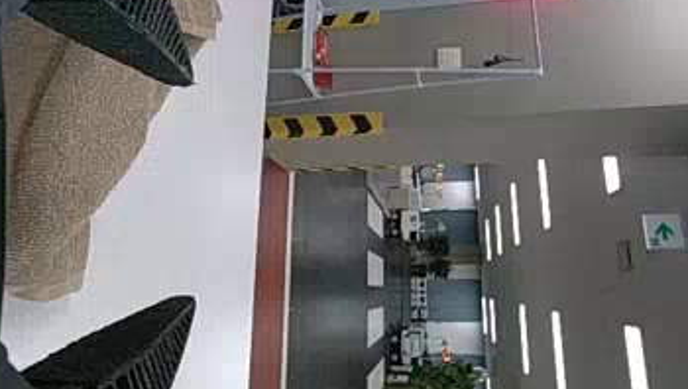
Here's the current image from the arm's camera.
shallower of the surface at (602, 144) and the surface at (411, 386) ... the surface at (602, 144)
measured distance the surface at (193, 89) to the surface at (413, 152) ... 2.3 metres
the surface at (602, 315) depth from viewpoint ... 4.2 metres
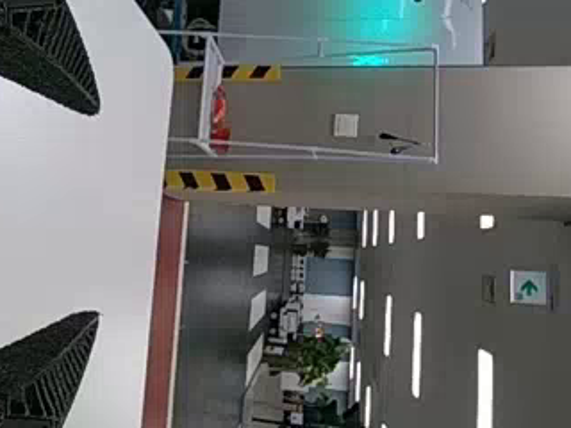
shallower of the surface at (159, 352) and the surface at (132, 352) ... the surface at (132, 352)
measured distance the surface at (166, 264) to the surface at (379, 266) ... 8.1 metres
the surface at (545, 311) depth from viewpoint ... 2.9 metres
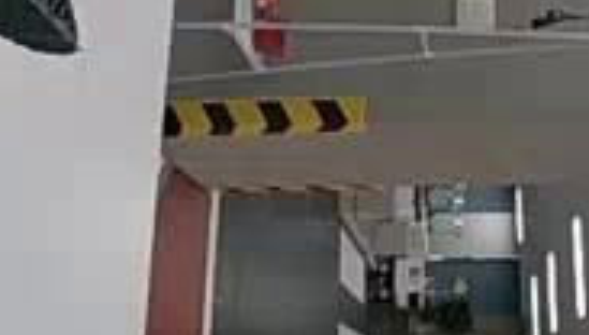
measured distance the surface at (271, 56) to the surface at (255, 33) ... 0.1 metres
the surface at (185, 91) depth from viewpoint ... 2.4 metres
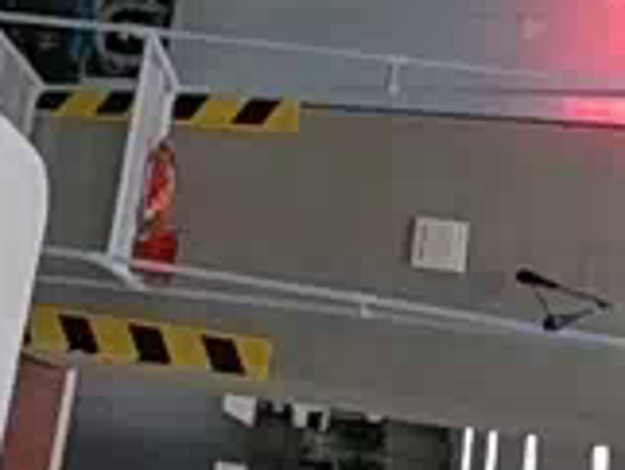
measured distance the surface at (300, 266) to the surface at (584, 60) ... 0.9 metres
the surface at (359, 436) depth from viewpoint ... 14.1 metres
